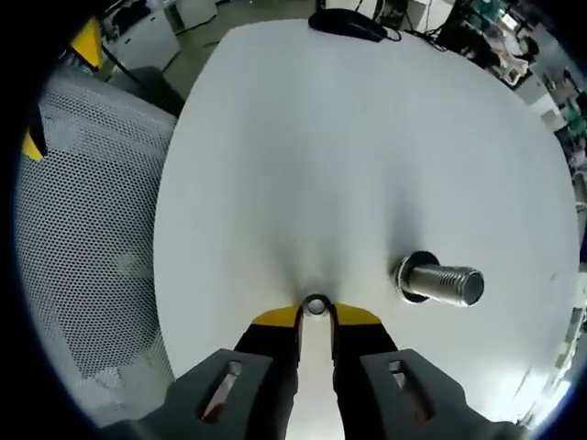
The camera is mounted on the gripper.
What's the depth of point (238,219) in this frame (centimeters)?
roughly 13.3cm
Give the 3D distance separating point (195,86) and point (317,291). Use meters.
roughly 0.248m
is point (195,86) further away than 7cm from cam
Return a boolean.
true
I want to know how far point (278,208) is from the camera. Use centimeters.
roughly 13.4cm
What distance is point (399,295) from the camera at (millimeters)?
roughly 121mm
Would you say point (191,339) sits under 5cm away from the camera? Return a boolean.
false
